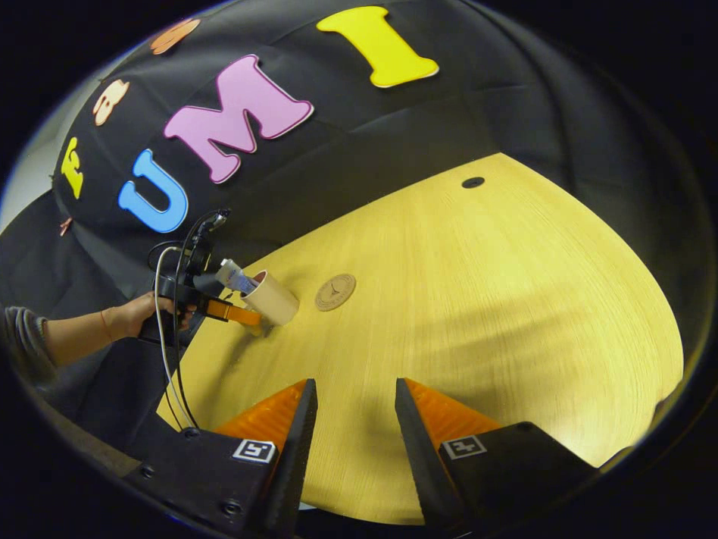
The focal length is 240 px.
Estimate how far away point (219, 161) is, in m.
0.553
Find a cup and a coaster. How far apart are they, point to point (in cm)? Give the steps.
Cup: at (273, 300), depth ≈ 43.8 cm
Coaster: at (335, 291), depth ≈ 42.9 cm
Gap across the image ≈ 12.0 cm
Depth gap = 43.8 - 42.9 = 0.9 cm
Distance = √(gap across the image² + depth gap²) = √(12.0² + 0.9²) = 12.0 cm
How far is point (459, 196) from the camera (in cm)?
43.3
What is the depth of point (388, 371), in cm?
24.8
